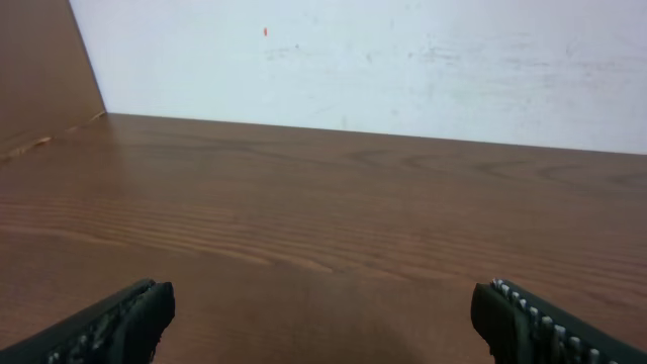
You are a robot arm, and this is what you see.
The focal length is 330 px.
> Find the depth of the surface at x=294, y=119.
The depth of the surface at x=294, y=119 is 62.5 centimetres.
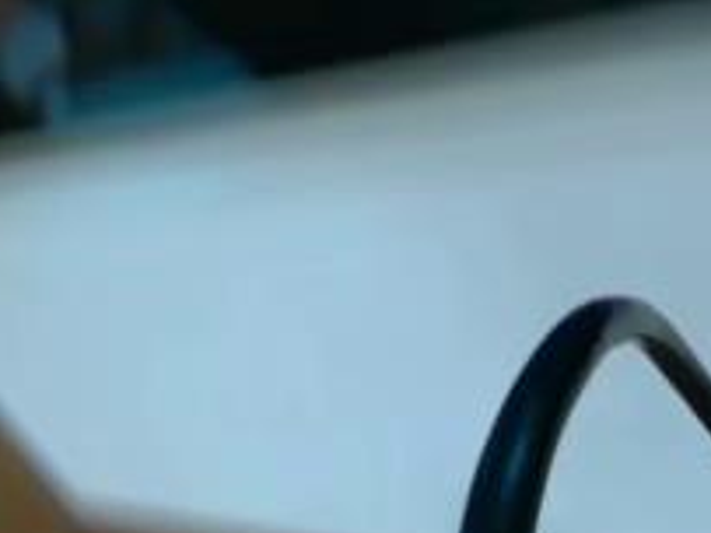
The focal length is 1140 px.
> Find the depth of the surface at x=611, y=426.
The depth of the surface at x=611, y=426 is 62.7 centimetres.
